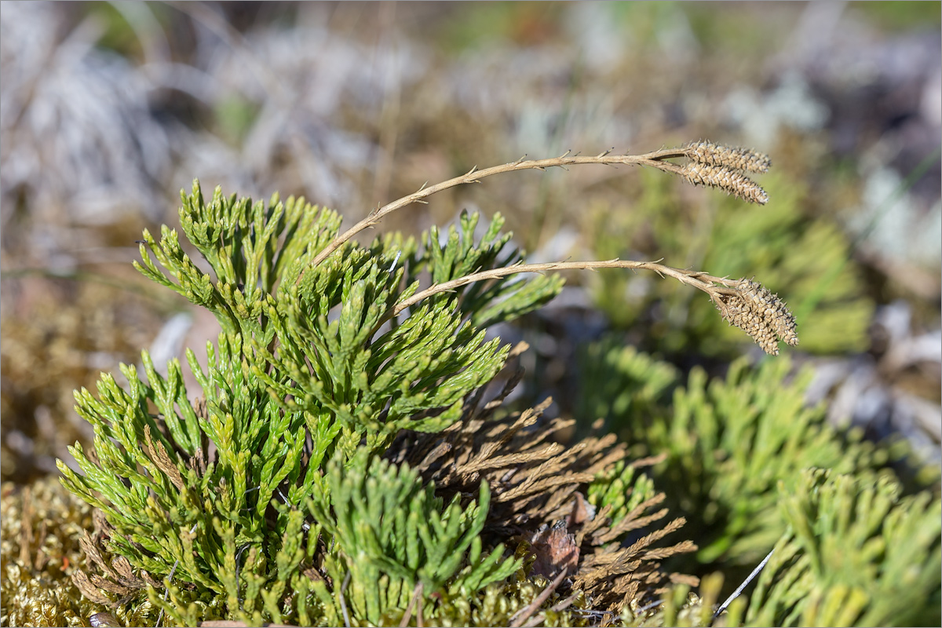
distance from the thin beige stalk at <502, 169> to the curved dry stalk at <720, 289> (inches): 1.9
the thin beige stalk at <502, 169> z-depth (inches): 5.8
the curved dry stalk at <720, 289> depth value (inches): 5.9
point <709, 496> or point <461, 375> in front: point <461, 375>
distance from point <461, 375> to point <114, 498> (inches): 3.1
camera range to point <114, 498> (inches): 6.4
3D dist point <709, 496> to point <345, 404> (inches): 4.7
distance from camera to point <345, 404> (inches): 6.0
